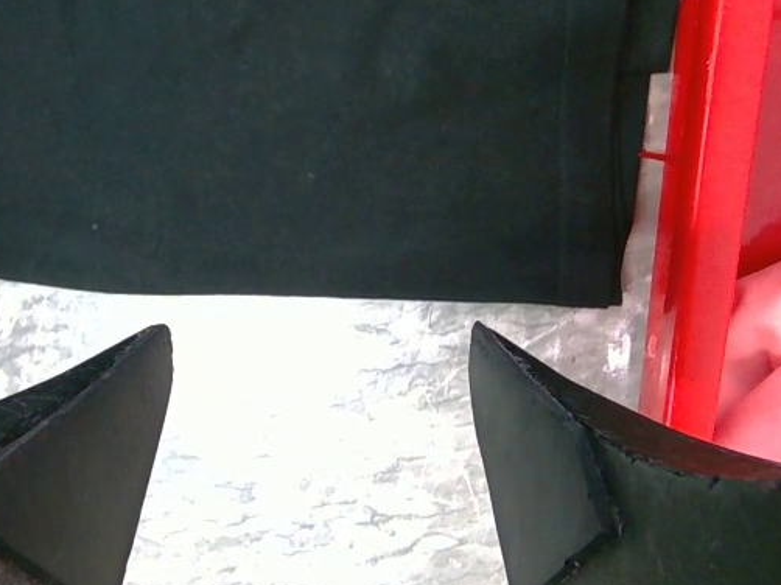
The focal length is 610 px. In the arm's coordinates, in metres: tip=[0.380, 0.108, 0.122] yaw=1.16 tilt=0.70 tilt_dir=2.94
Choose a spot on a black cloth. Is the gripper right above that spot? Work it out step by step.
Black cloth: pixel (363, 97)
Spot straight below the gripper: (373, 260)
Offset right in the image: about -0.005 m
Offset up in the image: about 0.066 m
Image right, in the arm's axes = (cos(yaw), sin(yaw)) = (cos(1.16), sin(1.16)) = (0.399, 0.917)
Image up, in the arm's axes = (-sin(yaw), cos(yaw)) = (-0.917, 0.399)
Move = offset right * image right + offset up * image up = -0.005 * (0.399, 0.917) + 0.066 * (-0.917, 0.399) = (-0.063, 0.022) m
New position = tip + move = (0.380, 0.108) + (-0.063, 0.022) = (0.317, 0.130) m
Distance to move = sqrt((-0.063)^2 + 0.022^2) = 0.067 m
Lined up (within 0.02 m)? 0.067 >= 0.02, so no
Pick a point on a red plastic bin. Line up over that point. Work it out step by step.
Red plastic bin: pixel (742, 184)
Spot straight below the gripper: (373, 260)
Offset right in the image: about 0.105 m
Offset up in the image: about 0.038 m
Image right, in the arm's axes = (cos(yaw), sin(yaw)) = (cos(1.16), sin(1.16)) = (0.399, 0.917)
Image up, in the arm's axes = (-sin(yaw), cos(yaw)) = (-0.917, 0.399)
Move = offset right * image right + offset up * image up = 0.105 * (0.399, 0.917) + 0.038 * (-0.917, 0.399) = (0.007, 0.111) m
New position = tip + move = (0.380, 0.108) + (0.007, 0.111) = (0.387, 0.219) m
Distance to move = sqrt(0.007^2 + 0.111^2) = 0.111 m
Lined up before the move (within 0.02 m)? 0.111 >= 0.02, so no
